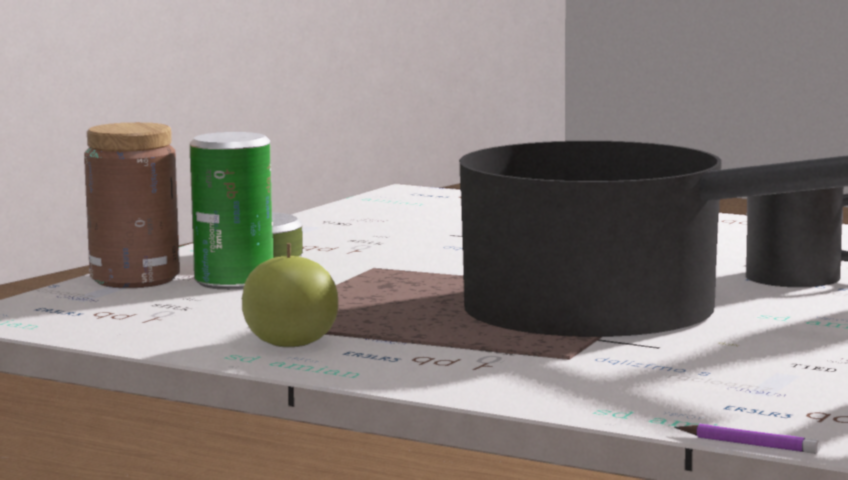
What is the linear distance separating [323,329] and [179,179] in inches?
162.45

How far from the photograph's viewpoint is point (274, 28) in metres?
5.681

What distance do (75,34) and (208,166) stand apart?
3.651 metres

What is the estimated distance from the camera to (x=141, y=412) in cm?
385.4

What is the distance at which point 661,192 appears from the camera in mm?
1395

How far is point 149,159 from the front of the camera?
61.92 inches

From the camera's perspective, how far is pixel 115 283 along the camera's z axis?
62.58 inches

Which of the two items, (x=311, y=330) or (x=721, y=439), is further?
(x=311, y=330)

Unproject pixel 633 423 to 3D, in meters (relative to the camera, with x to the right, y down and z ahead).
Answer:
(0.131, 0.114, 1.206)

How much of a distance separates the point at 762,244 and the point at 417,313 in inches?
11.83

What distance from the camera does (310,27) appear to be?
19.028ft

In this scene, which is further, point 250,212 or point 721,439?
point 250,212

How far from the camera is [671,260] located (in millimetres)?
1411

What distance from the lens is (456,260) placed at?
168.8 cm

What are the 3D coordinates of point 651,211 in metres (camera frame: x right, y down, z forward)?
(0.164, -0.021, 1.395)

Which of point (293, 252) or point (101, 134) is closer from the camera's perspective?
point (101, 134)

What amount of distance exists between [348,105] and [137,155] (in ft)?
14.491
